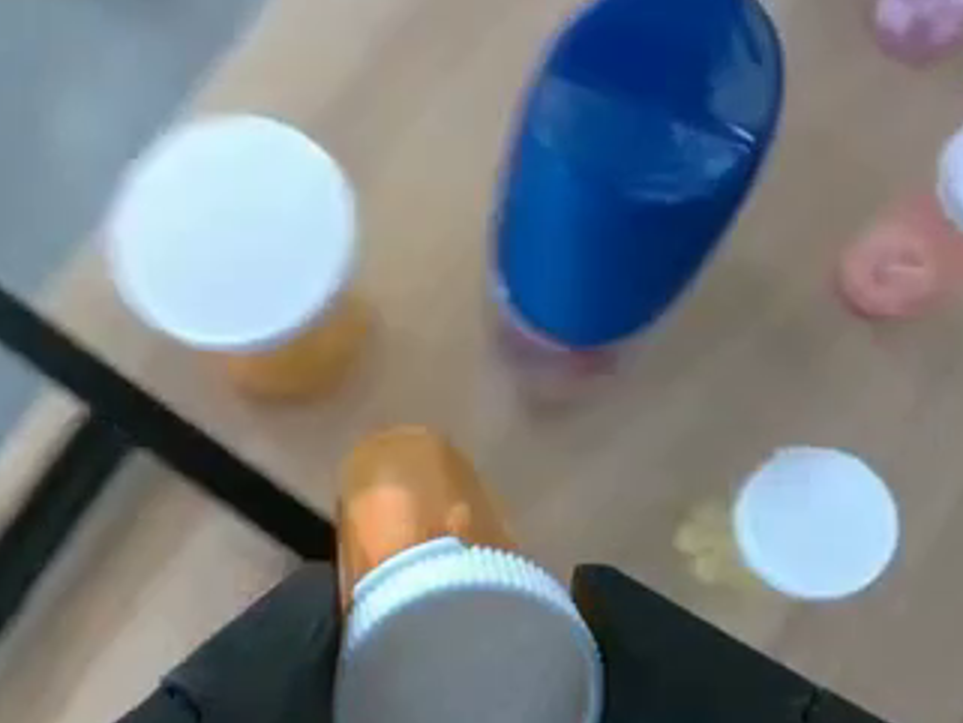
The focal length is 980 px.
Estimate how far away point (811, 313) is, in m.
0.237
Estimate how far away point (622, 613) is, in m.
0.091
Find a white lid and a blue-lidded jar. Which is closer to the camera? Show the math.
White lid: pixel (235, 244), depth ≈ 18.1 cm
Blue-lidded jar: pixel (634, 151), depth ≈ 15.1 cm
Depths: 15.1 < 18.1
Closer to the camera: blue-lidded jar
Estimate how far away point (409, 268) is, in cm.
24.5
